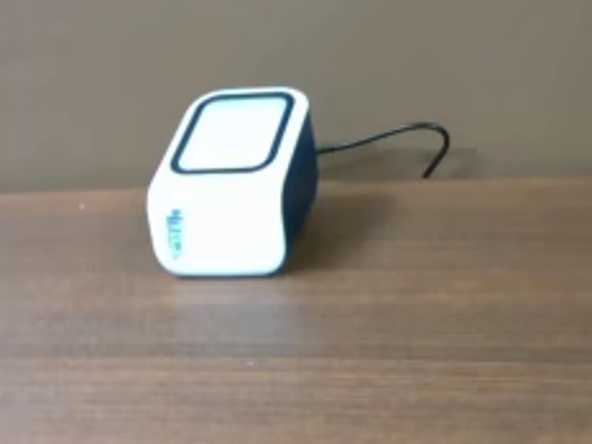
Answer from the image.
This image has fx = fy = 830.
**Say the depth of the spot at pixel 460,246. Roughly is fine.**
53 centimeters

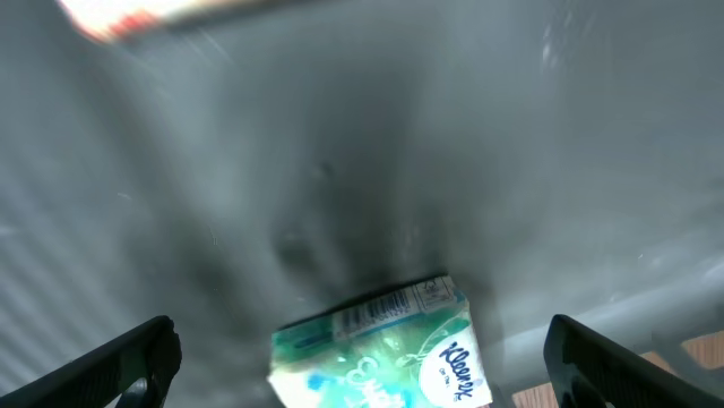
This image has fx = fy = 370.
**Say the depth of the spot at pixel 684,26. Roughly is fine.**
12 centimeters

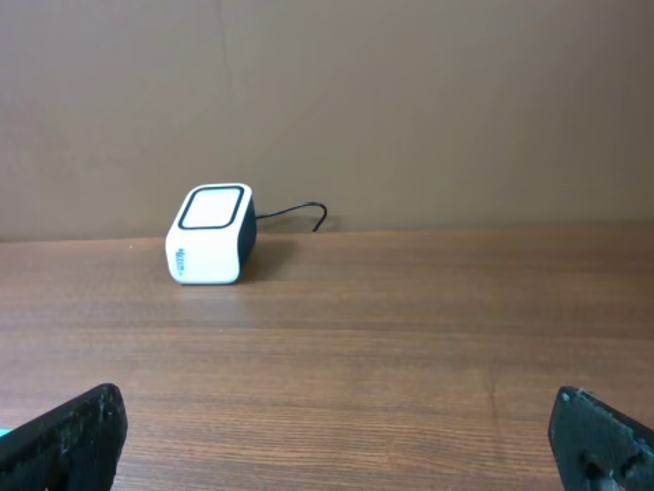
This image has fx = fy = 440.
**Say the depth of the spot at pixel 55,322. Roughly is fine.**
49 centimeters

